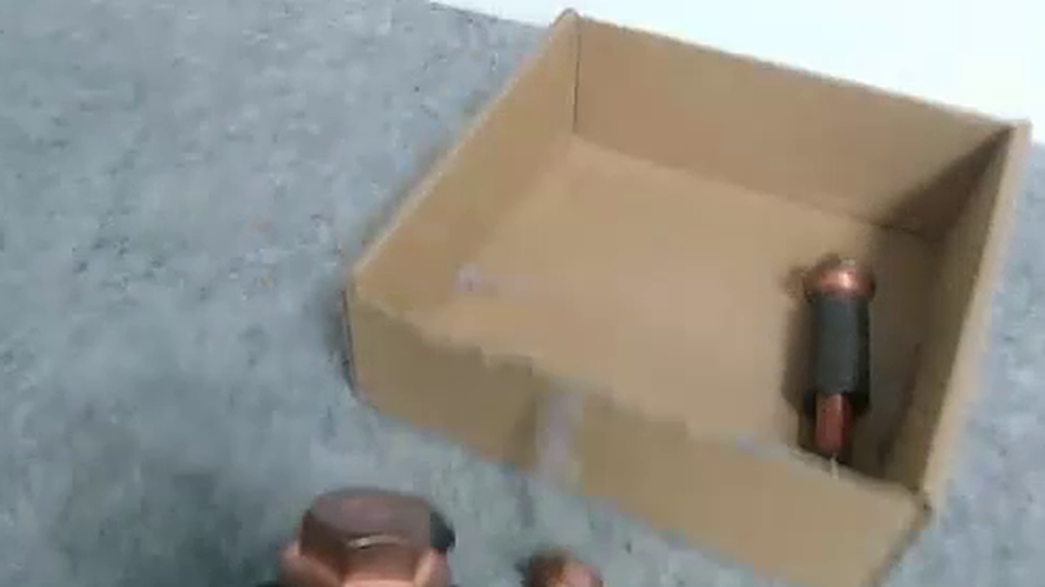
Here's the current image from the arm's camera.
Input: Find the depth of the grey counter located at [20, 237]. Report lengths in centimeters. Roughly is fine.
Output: About 35cm
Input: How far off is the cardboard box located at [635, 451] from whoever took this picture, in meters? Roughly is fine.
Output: About 0.24m
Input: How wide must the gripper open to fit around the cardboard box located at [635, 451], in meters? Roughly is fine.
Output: About 0.15m
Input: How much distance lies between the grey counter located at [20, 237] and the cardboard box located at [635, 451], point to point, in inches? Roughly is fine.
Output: About 9in
